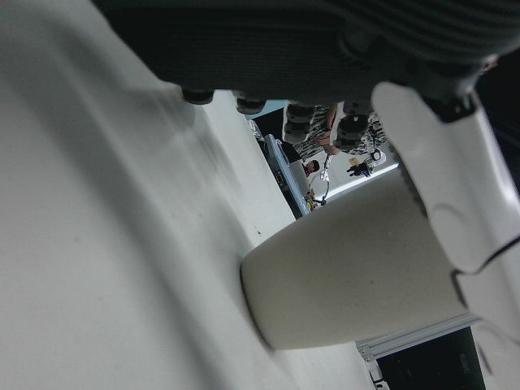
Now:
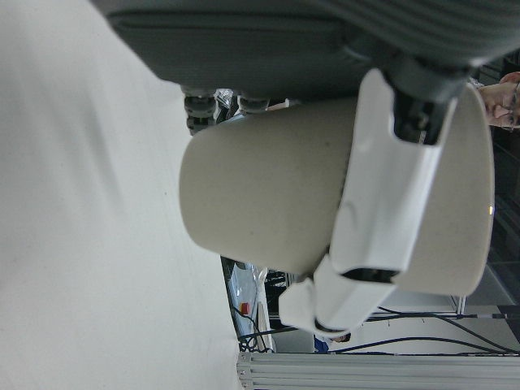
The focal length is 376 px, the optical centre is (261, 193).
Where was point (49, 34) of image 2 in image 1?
[237, 173]
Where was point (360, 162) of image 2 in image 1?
moved
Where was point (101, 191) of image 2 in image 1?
hidden
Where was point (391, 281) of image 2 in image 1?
on the gripper
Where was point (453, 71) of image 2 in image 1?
on the gripper
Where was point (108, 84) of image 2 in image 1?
[253, 178]
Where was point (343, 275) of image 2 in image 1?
on the gripper
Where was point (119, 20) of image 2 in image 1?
on the gripper
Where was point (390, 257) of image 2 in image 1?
moved
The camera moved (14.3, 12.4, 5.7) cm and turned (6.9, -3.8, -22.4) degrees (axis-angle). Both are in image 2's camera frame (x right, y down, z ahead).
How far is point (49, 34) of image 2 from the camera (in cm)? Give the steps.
Match in image 1: (237, 173)
Lens distortion: small
Corrected for the turn = (237, 173) rotated by (-6.9, 3.8, 22.4) degrees = (262, 214)
Shift in x = 262 - 49 = 213 px
Pixels from centre = 262 - 261 = 1 px
Depth = (focal length * move right - pixels from centre * move ahead) / shift = (376 * 14.3 - 1 * 5.7) / 213 = (5376.8 - 5.7) / 213 = 5371.1 / 213 = 25.2 cm
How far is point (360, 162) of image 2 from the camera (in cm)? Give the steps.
Match in image 1: it moved, so can't triangulate
Estimated depth ≈ 8.1 cm
